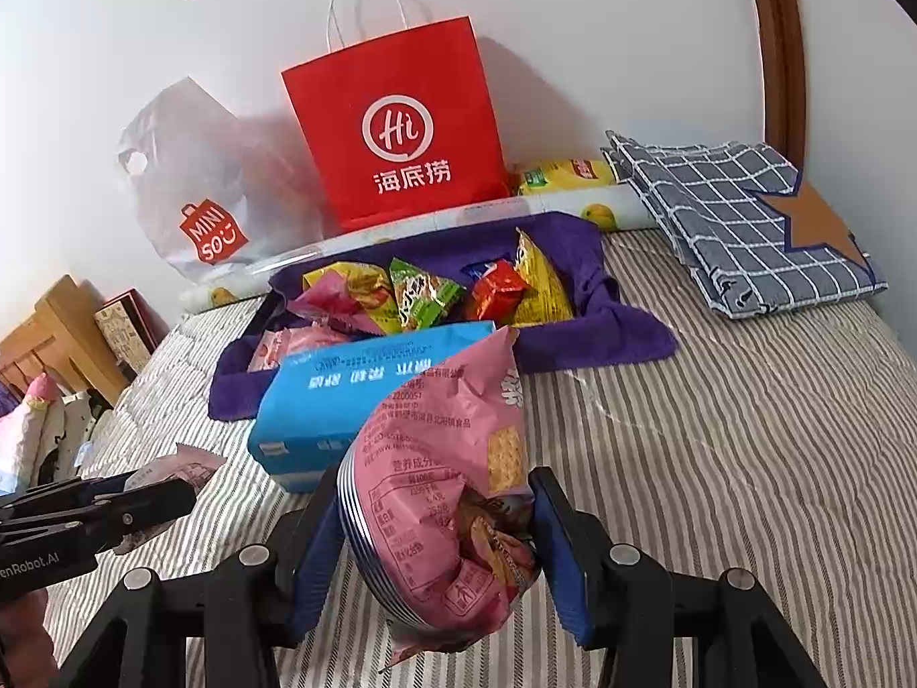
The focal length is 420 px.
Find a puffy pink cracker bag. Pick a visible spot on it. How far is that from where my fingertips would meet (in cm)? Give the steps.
Where the fingertips would meet: at (442, 485), depth ≈ 12.9 cm
Puffy pink cracker bag: at (436, 496), depth ≈ 9.1 cm
Ahead = object depth − fingertip depth = 9.1 − 12.9 = -3.8 cm
Right of the fingertips ≈ -0.2 cm
Down from the fingertips ≈ -0.8 cm
Total distance = √(ahead² + right² + down²) = √((-3.8)² + (-0.2)² + (-0.8)²) = 3.9 cm
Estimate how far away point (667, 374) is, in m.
0.268
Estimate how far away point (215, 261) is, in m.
0.517
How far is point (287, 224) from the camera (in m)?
0.505
